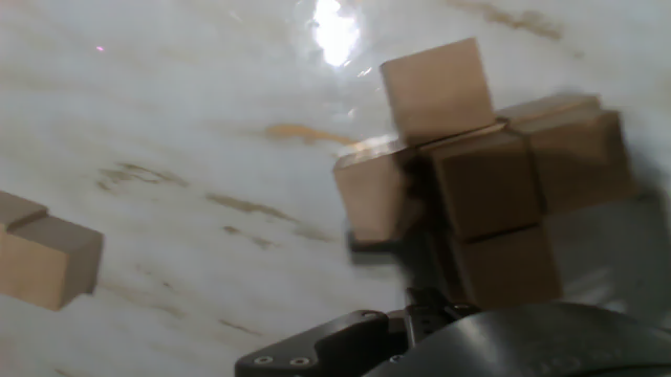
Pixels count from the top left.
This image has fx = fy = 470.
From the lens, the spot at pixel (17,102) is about 32.9 cm away.
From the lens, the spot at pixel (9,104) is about 33.0 cm away.
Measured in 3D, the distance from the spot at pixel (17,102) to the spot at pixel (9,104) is 0.6 cm.
